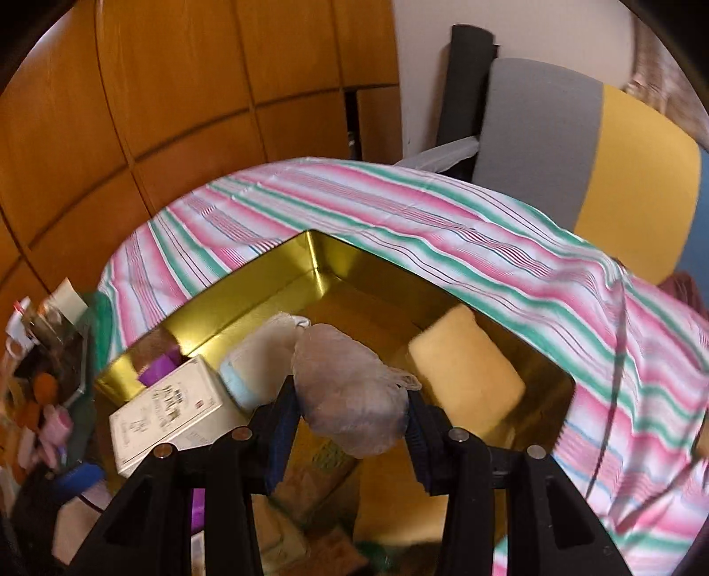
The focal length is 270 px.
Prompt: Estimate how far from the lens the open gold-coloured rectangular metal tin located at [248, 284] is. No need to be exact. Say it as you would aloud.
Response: Ten inches.

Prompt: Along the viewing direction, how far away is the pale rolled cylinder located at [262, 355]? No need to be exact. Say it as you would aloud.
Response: Seven inches.

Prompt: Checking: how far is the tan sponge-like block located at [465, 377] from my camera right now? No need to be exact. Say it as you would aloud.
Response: Six inches.

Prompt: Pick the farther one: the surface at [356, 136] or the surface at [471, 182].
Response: The surface at [356, 136].

